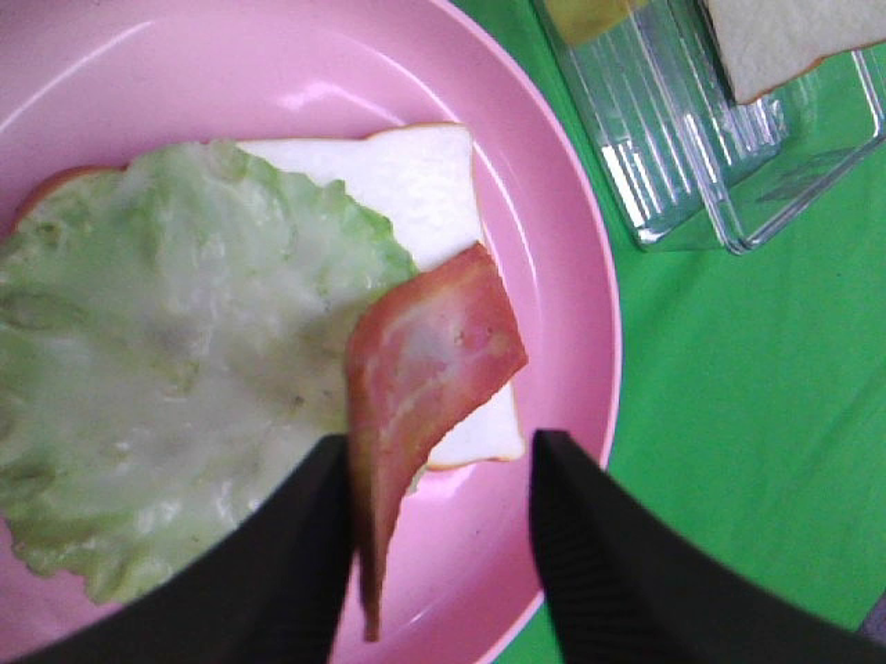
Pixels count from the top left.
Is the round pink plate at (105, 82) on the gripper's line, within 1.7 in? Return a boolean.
False

